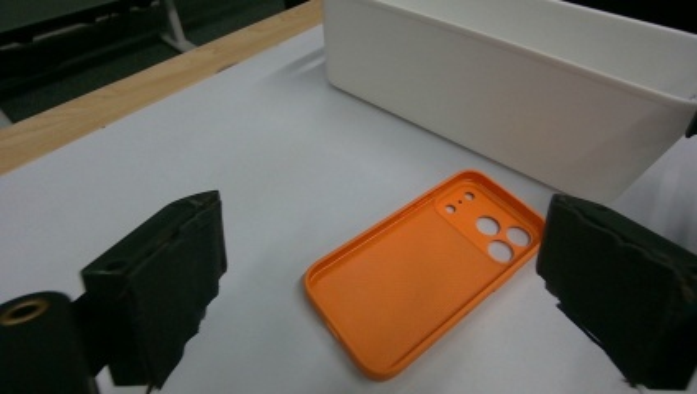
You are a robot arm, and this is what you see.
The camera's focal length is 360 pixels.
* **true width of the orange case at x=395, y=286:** 76 mm
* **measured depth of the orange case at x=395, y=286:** 212 mm
